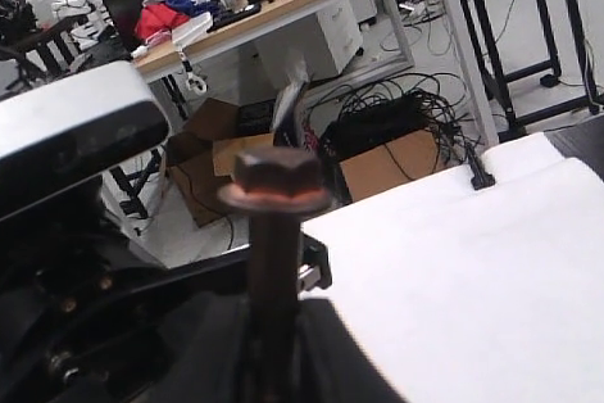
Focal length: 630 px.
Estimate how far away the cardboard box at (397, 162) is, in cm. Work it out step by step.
Real size: about 29.7 cm
Edge pixels: (347, 181), (437, 147)
Size in the image = sqrt((437 - 347)^2 + (181 - 147)^2) = 96 px
Distance from the camera = focal length * real size / size in the image = 630 * 29.7 / 96 = 194.9 cm
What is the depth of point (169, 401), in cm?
8.1
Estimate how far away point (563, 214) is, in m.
0.54
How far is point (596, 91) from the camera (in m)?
2.04
